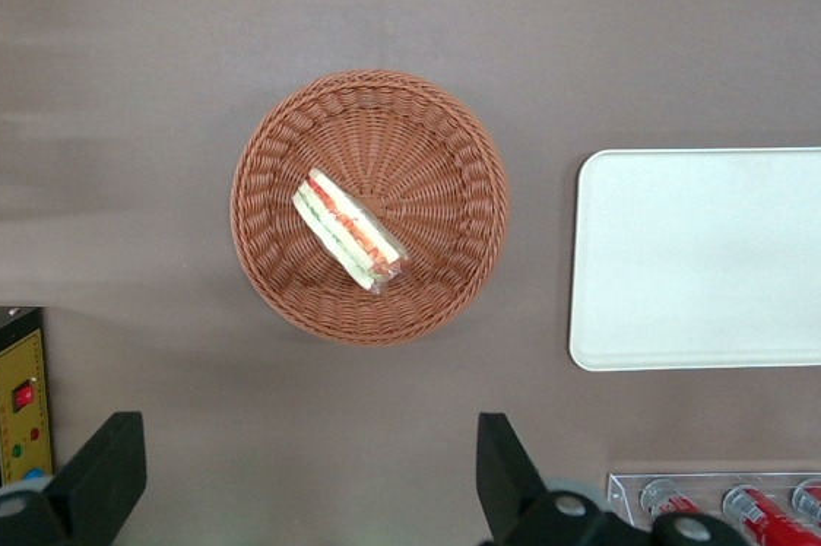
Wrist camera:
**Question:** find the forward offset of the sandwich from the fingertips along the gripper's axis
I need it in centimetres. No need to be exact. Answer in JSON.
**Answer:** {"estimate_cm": 40}

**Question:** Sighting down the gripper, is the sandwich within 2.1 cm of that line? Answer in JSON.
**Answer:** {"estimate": true}

